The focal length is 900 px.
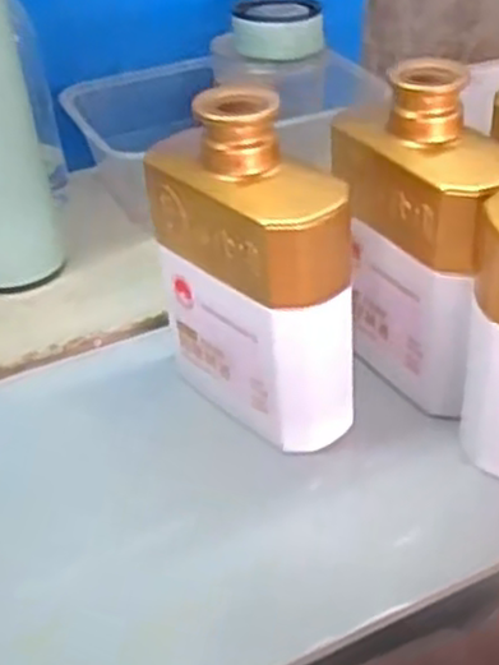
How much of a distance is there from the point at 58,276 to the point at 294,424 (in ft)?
0.705

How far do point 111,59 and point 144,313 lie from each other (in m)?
0.219

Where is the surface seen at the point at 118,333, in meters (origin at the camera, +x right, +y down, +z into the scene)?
(-0.077, 0.001, 0.543)

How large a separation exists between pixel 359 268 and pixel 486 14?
0.431 meters

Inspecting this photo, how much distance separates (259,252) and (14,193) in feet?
0.740

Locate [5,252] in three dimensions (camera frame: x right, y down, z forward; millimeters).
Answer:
(-147, -48, 566)

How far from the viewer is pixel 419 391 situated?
466 millimetres

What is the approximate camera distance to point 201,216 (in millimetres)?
413

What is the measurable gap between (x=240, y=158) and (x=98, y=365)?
0.188 metres

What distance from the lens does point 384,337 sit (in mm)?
477

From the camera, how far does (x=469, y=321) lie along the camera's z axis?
0.414 metres

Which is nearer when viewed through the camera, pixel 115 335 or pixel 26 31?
pixel 115 335

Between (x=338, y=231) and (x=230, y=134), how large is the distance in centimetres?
6.2

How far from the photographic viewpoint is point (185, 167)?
1.364ft

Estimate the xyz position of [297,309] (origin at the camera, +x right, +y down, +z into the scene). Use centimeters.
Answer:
(2.2, -1.0, 40.9)

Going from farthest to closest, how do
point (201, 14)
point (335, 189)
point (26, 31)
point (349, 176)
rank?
point (201, 14) > point (26, 31) > point (349, 176) > point (335, 189)

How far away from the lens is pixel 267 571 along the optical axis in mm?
524

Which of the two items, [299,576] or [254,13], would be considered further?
[254,13]

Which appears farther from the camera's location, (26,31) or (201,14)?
(201,14)

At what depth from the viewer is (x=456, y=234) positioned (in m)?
0.400

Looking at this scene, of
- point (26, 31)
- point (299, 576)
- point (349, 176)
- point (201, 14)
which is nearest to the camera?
point (349, 176)

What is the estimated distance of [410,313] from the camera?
0.451 meters

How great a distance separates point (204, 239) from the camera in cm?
41.8
